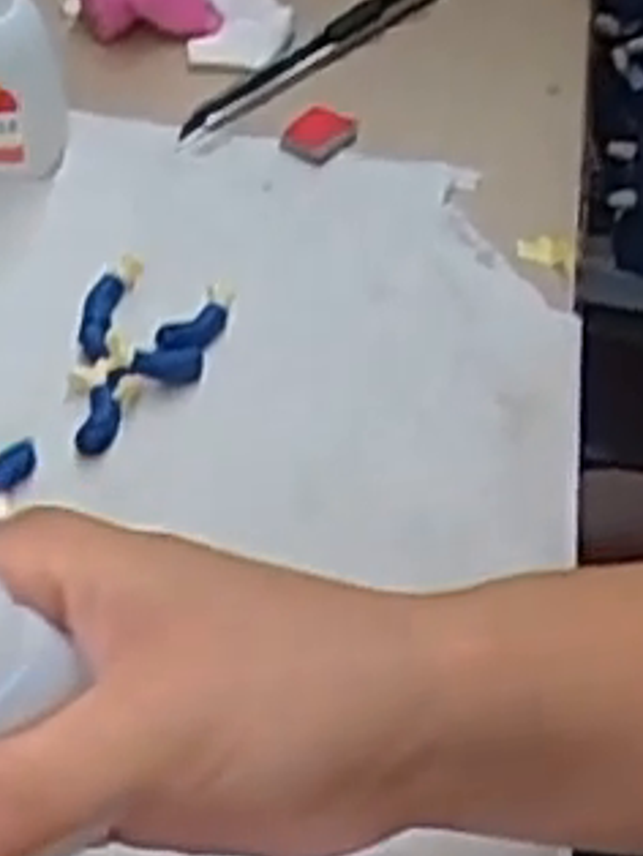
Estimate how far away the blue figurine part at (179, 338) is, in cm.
47.9
